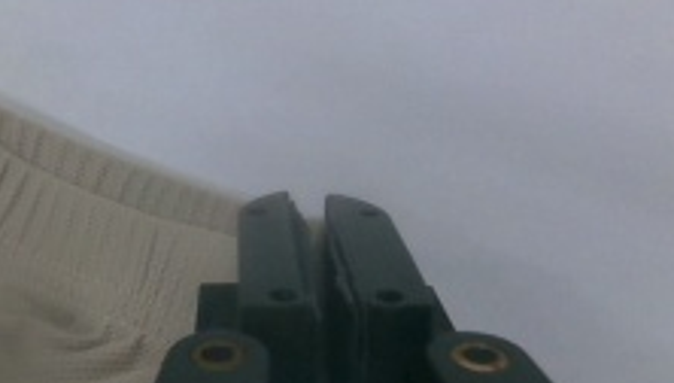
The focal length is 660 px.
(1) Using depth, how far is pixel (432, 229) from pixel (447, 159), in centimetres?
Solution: 2.0
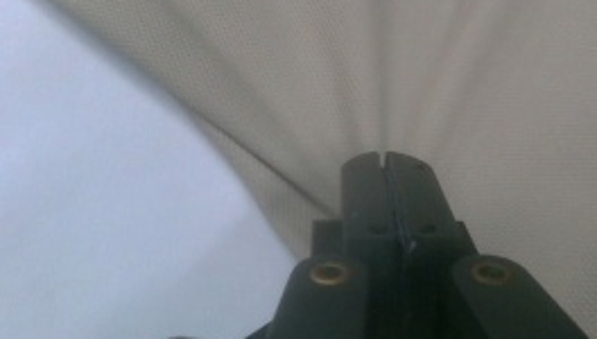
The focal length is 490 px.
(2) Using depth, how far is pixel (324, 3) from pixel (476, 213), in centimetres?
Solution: 6.1
